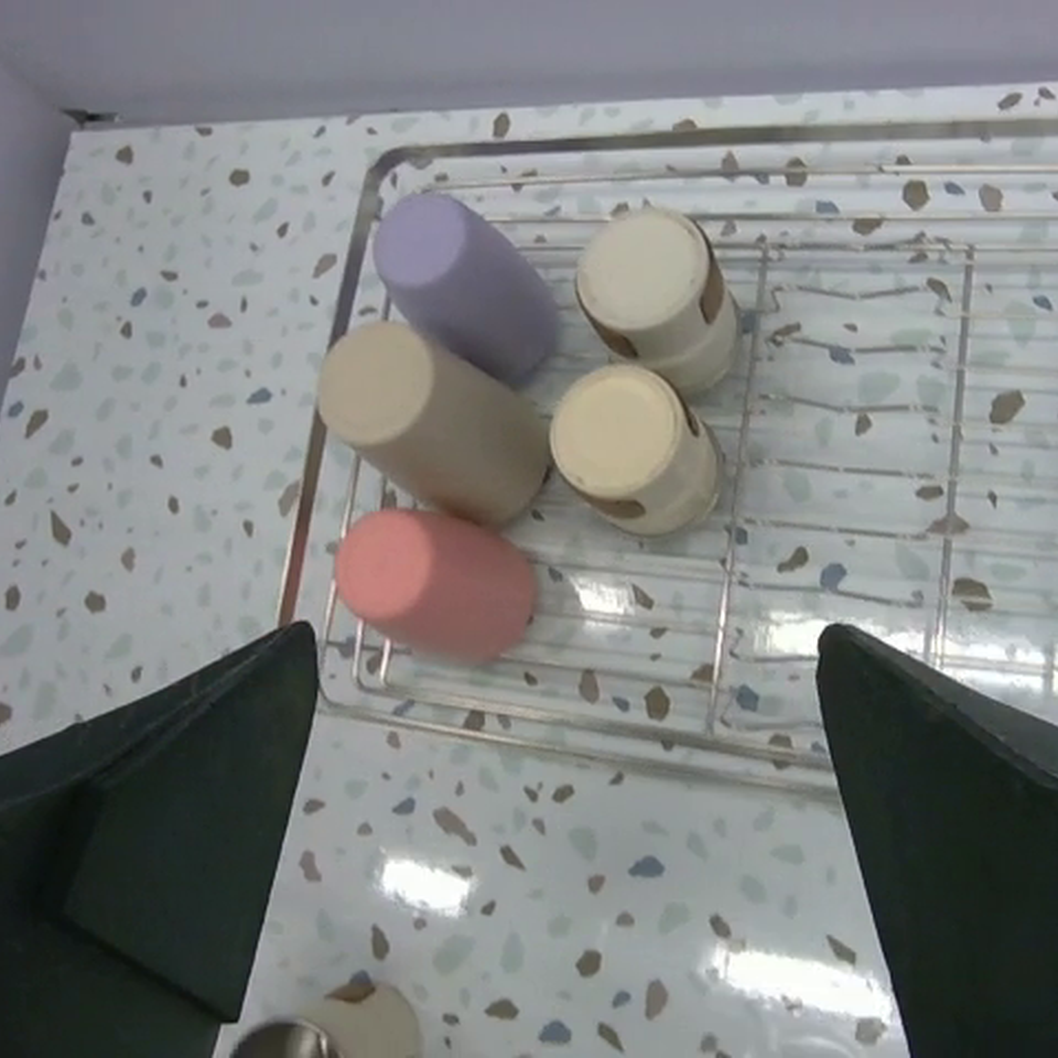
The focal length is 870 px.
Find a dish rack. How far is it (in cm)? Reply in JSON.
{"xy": [959, 413], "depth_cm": 47.2}
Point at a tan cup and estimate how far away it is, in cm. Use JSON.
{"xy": [455, 439], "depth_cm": 41.5}
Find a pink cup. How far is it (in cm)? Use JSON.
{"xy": [430, 578], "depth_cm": 39.4}
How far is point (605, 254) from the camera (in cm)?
41.9
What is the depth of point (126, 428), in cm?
62.6
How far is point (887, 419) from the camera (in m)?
0.48
